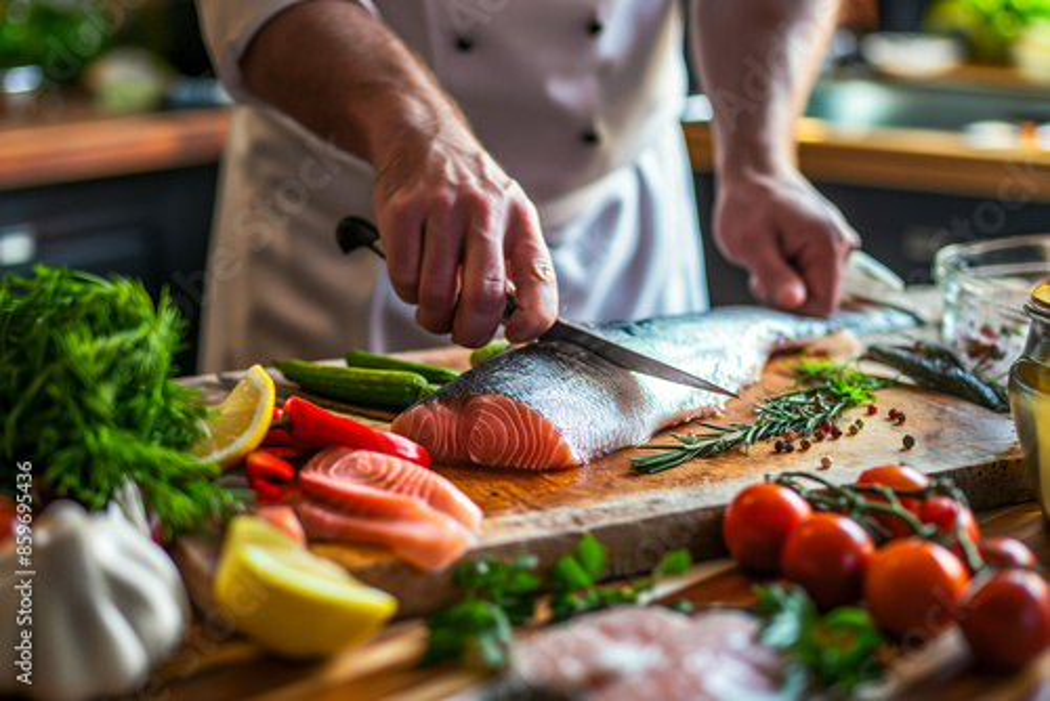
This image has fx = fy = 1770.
Please tell me how long the kitchen knife is. I need it in centimetres. Number only. 27.5
What is the longest dimension of the red chili pepper near (345, 431)? I need it in centimetres. Number only. 8.3
Length of the lemon wedge near (292, 595) (longest side)? I need it in centimetres. Number only. 7.6
Tell me if the lemon wedge near (292, 595) is wider than 3 cm. yes
